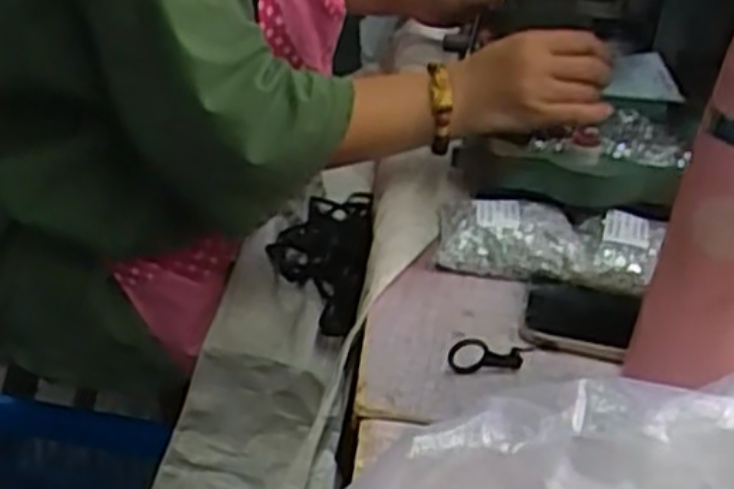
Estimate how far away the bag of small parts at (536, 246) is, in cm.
68.0
